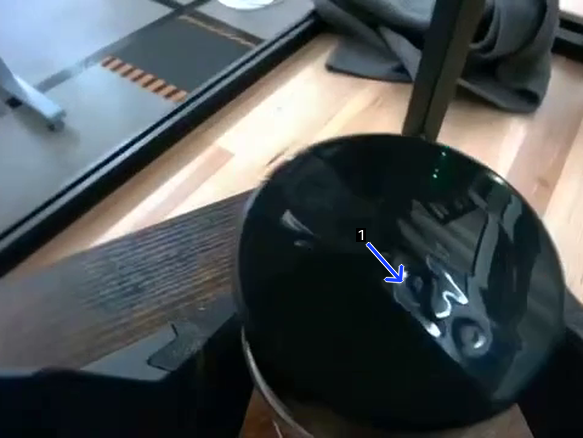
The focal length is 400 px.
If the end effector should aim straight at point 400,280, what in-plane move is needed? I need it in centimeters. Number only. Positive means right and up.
[+0, +2]
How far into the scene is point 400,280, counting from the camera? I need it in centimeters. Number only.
8
